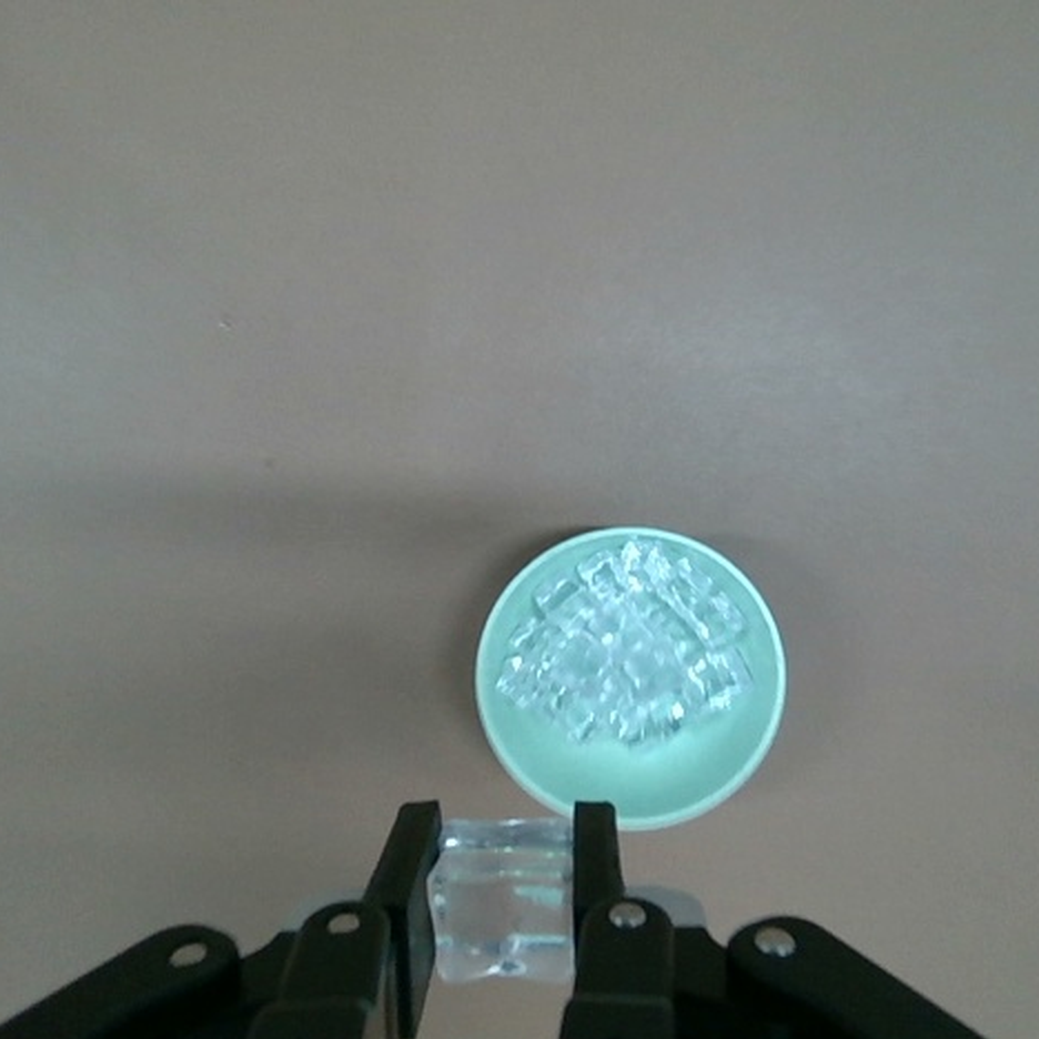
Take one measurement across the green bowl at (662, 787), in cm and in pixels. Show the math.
Real size: about 13.4 cm
Edge pixels: (480, 642), (781, 710)
Apparent size = sqrt((781 - 480)^2 + (710 - 642)^2) = 309 px
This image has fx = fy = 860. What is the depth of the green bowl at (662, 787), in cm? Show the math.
Depth = focal length * real size / apparent size = 860 * 13.4 / 309 = 37.3 cm
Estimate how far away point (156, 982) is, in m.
0.102
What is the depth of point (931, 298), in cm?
39.8
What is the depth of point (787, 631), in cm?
42.0
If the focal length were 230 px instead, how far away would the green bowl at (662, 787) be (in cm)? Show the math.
Depth = focal length * real size / apparent size = 230 * 13.4 / 309 = 10.0 cm
